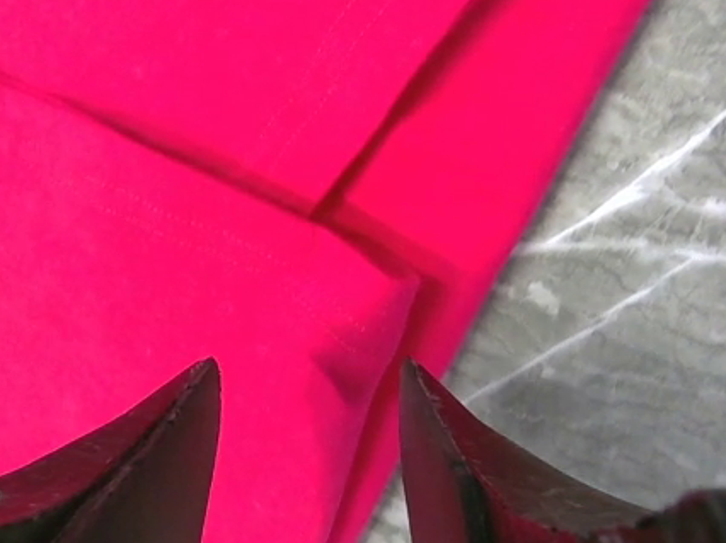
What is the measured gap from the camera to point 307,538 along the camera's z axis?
0.184m

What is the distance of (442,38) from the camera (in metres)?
0.151

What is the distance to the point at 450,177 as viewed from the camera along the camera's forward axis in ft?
0.519

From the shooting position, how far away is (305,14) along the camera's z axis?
6.36 inches

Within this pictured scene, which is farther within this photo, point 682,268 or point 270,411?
point 270,411

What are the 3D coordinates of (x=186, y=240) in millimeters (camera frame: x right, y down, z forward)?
(-47, -8, 178)

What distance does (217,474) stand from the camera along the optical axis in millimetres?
190

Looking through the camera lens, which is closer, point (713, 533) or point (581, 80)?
point (713, 533)

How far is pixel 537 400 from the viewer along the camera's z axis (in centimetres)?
16.5

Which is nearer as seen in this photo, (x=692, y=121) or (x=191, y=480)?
(x=191, y=480)

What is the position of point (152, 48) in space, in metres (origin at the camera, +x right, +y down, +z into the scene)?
(-0.057, -0.060, 0.180)

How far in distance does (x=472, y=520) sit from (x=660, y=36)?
11.0cm

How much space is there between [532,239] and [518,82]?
1.38 inches

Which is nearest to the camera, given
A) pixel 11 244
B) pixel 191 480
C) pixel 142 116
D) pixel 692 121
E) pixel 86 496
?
pixel 86 496

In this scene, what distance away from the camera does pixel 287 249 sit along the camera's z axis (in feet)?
0.538

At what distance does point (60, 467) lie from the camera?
0.084 m

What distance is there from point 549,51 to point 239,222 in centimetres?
8.2

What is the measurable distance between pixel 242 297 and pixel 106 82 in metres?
0.075

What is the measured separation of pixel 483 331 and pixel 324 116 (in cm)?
6.6

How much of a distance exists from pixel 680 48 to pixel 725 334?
0.060 meters

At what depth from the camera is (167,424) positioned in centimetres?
10.2

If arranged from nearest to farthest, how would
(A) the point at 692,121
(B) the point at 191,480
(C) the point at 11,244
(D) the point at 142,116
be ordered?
1. (B) the point at 191,480
2. (A) the point at 692,121
3. (D) the point at 142,116
4. (C) the point at 11,244

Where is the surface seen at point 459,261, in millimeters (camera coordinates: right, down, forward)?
(23, -2, 161)
